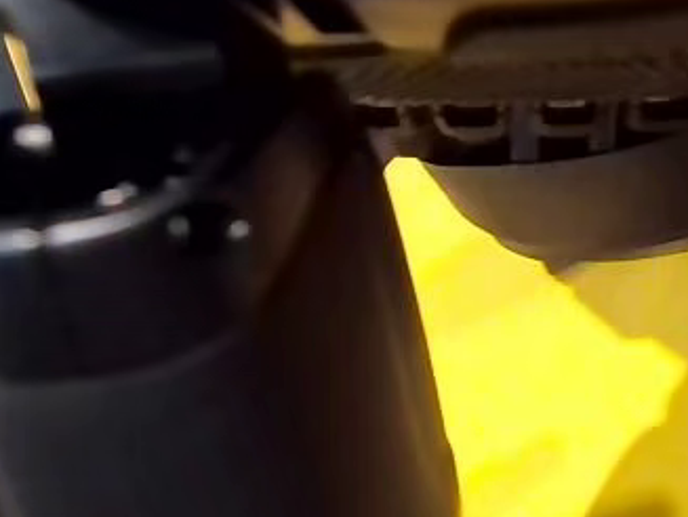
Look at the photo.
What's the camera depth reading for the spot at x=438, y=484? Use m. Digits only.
0.070

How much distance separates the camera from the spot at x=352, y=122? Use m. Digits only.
0.064

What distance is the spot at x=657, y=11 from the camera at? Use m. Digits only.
0.048

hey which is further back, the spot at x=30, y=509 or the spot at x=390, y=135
spot at x=390, y=135

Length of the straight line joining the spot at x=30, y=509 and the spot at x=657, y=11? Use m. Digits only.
0.065

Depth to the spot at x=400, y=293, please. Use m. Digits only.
0.065

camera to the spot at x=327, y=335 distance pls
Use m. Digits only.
0.055

